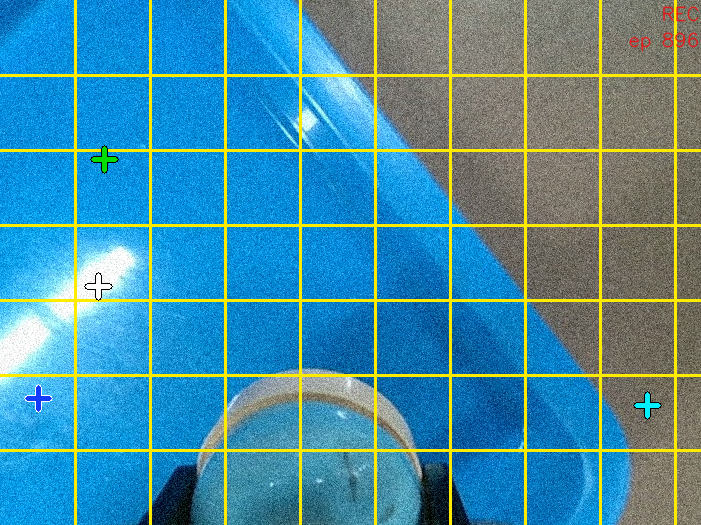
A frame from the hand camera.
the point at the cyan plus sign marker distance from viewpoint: 19 cm
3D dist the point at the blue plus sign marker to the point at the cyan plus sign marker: 21 cm
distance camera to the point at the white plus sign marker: 18 cm
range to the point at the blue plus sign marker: 19 cm
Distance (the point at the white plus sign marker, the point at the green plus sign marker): 4 cm
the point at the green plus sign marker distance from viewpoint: 18 cm
